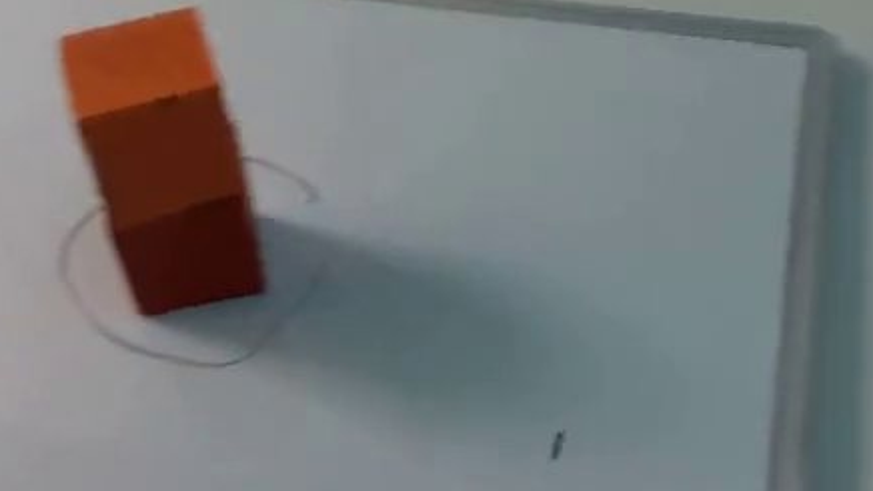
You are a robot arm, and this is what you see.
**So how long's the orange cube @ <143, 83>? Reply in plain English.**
Probably 109 millimetres.

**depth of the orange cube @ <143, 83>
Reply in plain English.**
417 millimetres or so.

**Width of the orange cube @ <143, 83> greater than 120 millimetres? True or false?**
False.

